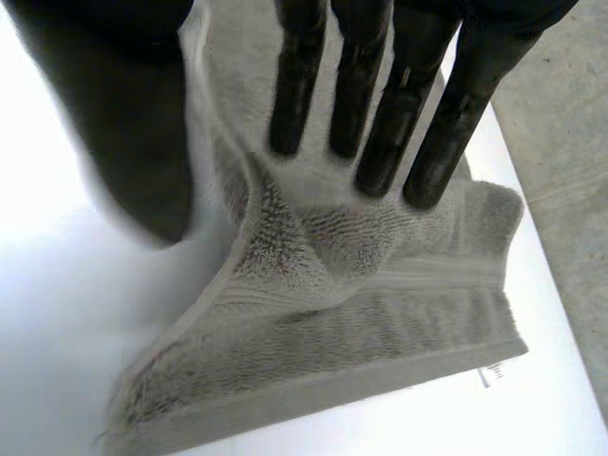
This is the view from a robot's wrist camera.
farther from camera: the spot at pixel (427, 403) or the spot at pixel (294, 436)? the spot at pixel (427, 403)
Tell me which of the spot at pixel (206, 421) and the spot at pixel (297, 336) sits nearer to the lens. the spot at pixel (206, 421)
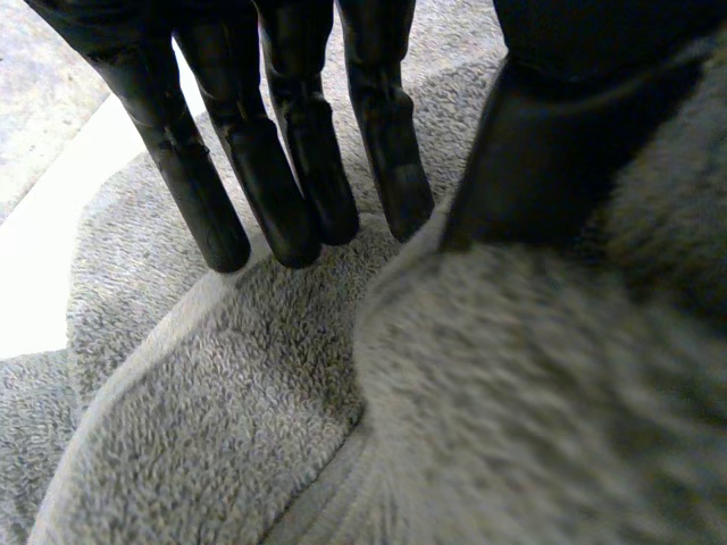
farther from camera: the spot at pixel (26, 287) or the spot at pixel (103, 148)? the spot at pixel (103, 148)
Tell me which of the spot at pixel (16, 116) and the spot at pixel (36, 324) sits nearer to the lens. the spot at pixel (36, 324)
